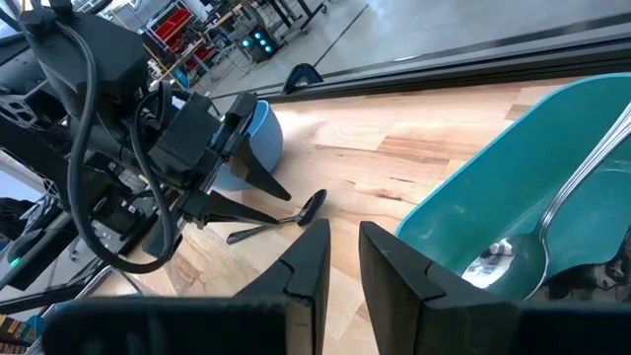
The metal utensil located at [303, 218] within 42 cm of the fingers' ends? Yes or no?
Yes

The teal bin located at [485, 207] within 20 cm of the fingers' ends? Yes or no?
Yes

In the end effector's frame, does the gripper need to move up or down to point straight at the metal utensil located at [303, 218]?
Down

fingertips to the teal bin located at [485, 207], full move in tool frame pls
9.2 cm to the right / 2.8 cm down / 7.8 cm forward

